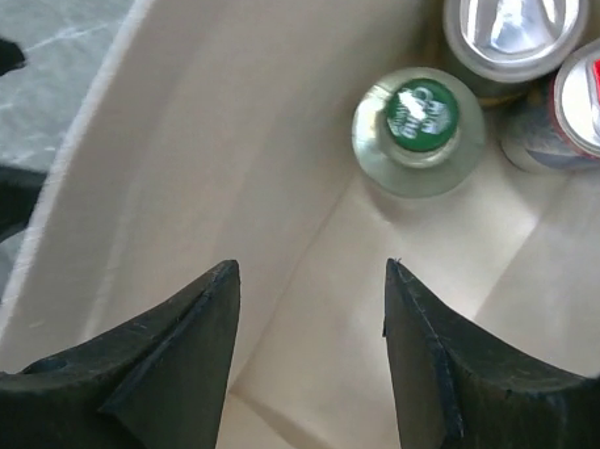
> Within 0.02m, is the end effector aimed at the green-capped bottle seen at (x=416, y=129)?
No.
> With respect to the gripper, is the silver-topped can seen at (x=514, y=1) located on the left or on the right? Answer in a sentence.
Relative to my fingers, the silver-topped can seen at (x=514, y=1) is on my right.
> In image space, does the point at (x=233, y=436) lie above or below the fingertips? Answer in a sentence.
In the picture, the point at (x=233, y=436) is below the fingertips.
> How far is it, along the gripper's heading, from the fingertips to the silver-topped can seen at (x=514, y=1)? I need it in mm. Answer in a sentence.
In the gripper's forward direction, the gap from the tips to the silver-topped can seen at (x=514, y=1) measures 108mm.
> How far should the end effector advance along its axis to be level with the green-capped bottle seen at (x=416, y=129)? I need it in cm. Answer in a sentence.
The fingertips would draw even with the green-capped bottle seen at (x=416, y=129) after a forward move of 5.9cm.
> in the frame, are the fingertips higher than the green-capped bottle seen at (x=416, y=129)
No.
